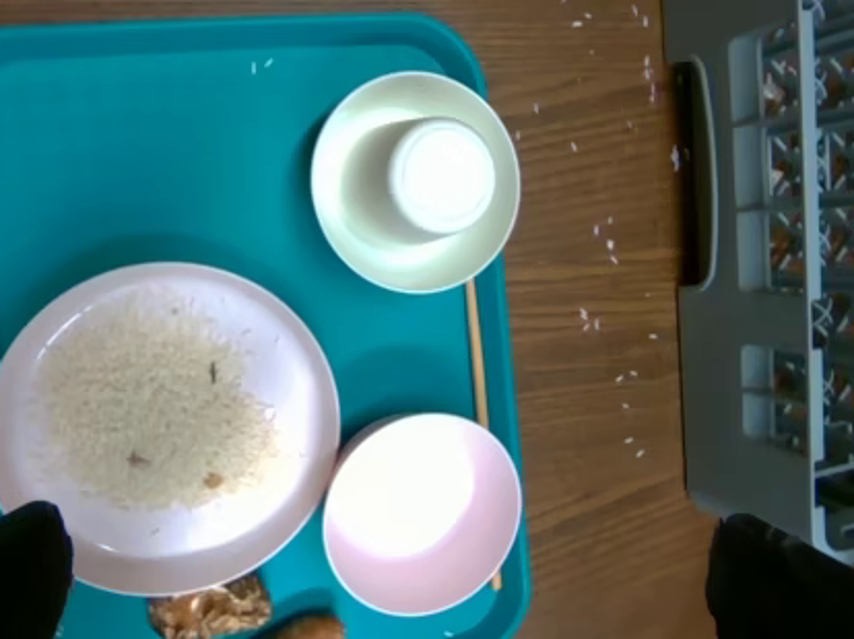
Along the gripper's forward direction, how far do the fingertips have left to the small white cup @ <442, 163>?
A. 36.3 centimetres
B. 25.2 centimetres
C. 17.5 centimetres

B. 25.2 centimetres

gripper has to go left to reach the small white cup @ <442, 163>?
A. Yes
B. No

B. No

